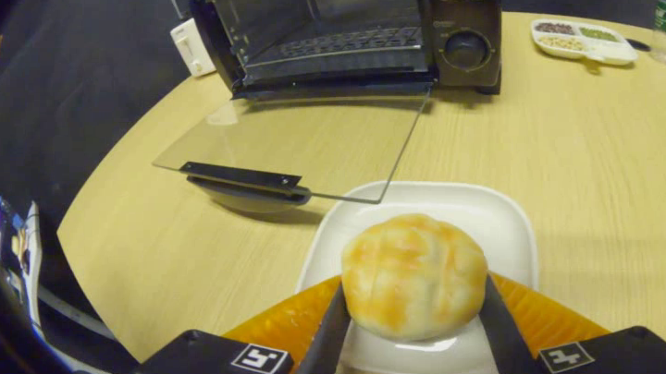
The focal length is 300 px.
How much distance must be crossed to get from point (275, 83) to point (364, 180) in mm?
216

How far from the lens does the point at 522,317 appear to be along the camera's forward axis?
86 millimetres

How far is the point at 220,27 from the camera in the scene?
316mm

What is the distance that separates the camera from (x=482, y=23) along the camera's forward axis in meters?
0.186

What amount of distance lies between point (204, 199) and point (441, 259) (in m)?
0.251

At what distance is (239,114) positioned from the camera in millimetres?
399

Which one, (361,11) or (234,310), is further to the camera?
(361,11)

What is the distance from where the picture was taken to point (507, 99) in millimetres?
238

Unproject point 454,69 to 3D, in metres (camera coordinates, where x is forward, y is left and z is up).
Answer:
(0.232, -0.106, 0.122)

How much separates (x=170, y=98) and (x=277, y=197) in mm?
605

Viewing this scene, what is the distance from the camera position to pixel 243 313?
18.5 centimetres

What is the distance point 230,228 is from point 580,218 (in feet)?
0.875

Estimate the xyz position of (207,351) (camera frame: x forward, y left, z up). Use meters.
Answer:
(0.073, 0.044, -0.058)

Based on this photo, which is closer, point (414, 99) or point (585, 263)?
point (585, 263)

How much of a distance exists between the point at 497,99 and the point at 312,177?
0.643 ft

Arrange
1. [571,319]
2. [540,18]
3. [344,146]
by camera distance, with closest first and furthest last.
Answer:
[571,319]
[344,146]
[540,18]

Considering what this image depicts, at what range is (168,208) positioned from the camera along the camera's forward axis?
0.306 meters

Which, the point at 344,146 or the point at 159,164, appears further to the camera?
the point at 159,164

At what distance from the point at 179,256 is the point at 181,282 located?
31mm

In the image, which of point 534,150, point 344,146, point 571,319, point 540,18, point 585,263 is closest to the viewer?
point 571,319

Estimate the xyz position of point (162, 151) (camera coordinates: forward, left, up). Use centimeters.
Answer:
(41.4, 28.1, 5.4)

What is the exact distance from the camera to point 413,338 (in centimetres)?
10.7

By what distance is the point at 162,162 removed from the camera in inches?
15.22
